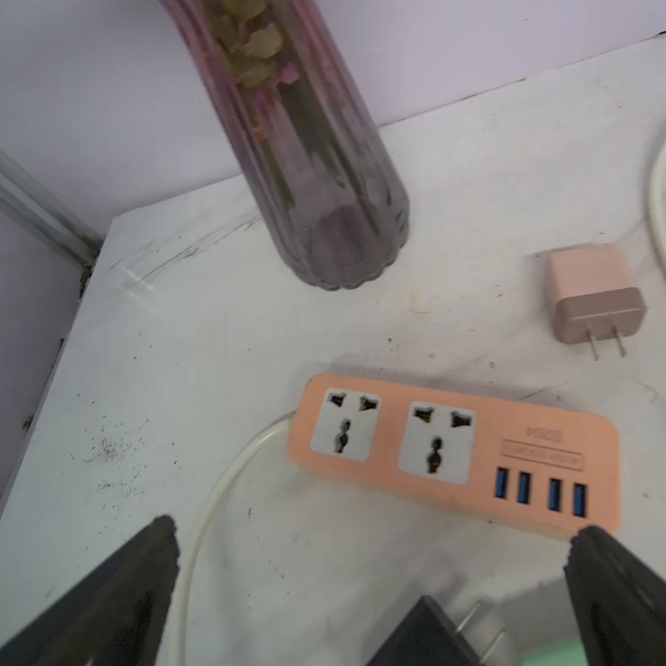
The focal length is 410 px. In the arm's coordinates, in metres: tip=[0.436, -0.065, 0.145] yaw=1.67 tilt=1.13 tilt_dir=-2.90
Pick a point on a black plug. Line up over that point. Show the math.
Black plug: pixel (426, 647)
Spot straight below the gripper: (454, 595)
Error right in the picture ≈ -0.010 m
Error up in the picture ≈ -0.018 m
Picture right, in the arm's axes = (cos(yaw), sin(yaw)) = (cos(1.67), sin(1.67)) = (-0.099, 0.995)
Picture up, in the arm's axes = (-sin(yaw), cos(yaw)) = (-0.995, -0.099)
Move = error right × picture right + error up × picture up = -0.010 × (-0.099, 0.995) + (-0.018) × (-0.995, -0.099) = (0.019, -0.008) m
Target = tip + move = (0.436, -0.065) + (0.019, -0.008) = (0.455, -0.073) m
Length of the move = √(0.019² + (-0.008)²) = 0.021 m
Already lined up (within 0.02 m)? 0.021 ≥ 0.02, so no
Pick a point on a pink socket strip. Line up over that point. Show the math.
Pink socket strip: pixel (454, 457)
Spot straight below the gripper: (454, 595)
Error right in the picture ≈ 0.010 m
Error up in the picture ≈ 0.049 m
Picture right, in the arm's axes = (cos(yaw), sin(yaw)) = (cos(1.67), sin(1.67)) = (-0.099, 0.995)
Picture up, in the arm's axes = (-sin(yaw), cos(yaw)) = (-0.995, -0.099)
Move = error right × picture right + error up × picture up = 0.010 × (-0.099, 0.995) + 0.049 × (-0.995, -0.099) = (-0.050, 0.005) m
Target = tip + move = (0.436, -0.065) + (-0.050, 0.005) = (0.386, -0.060) m
Length of the move = √((-0.050)² + 0.005²) = 0.050 m
Already lined up (within 0.02 m)? 0.050 ≥ 0.02, so no
